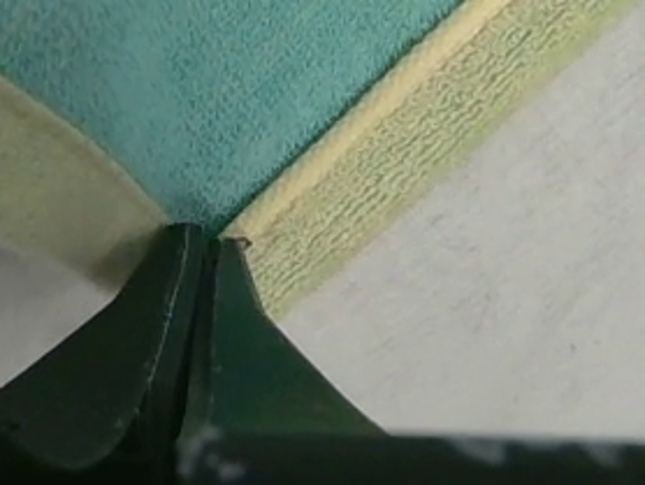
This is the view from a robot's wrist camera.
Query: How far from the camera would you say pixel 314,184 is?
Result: 16.1 cm
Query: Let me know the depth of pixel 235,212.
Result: 15.8 cm
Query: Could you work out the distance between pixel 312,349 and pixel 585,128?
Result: 7.4 cm
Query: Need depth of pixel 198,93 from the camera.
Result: 14.0 cm
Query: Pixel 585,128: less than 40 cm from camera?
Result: Yes
